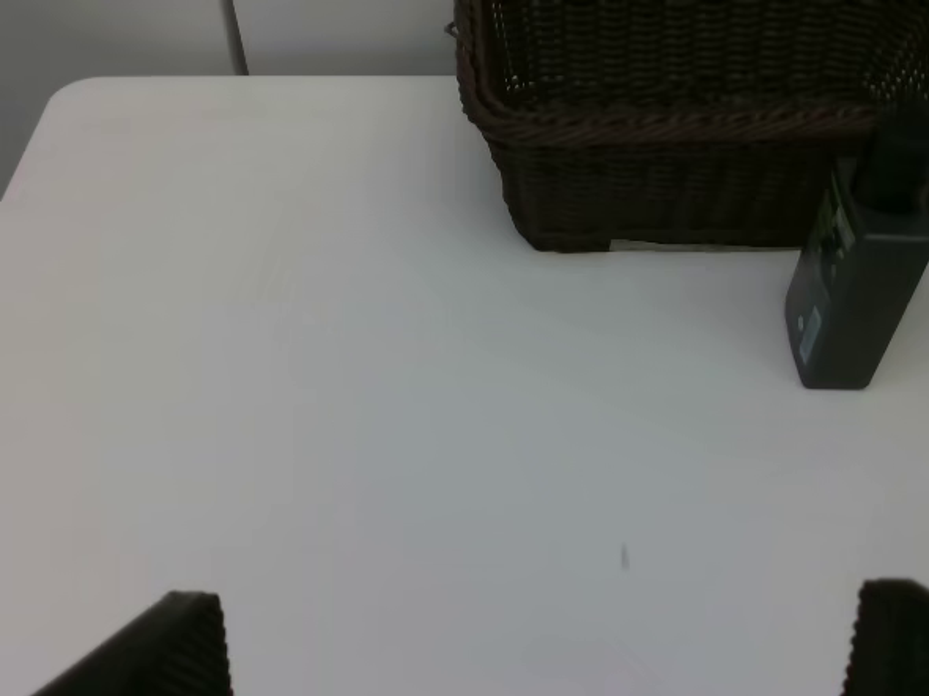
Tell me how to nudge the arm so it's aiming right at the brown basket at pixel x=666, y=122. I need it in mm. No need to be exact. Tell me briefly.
It needs 72 millimeters right and 12 millimeters up.

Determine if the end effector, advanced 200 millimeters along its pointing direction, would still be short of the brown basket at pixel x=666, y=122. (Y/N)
Y

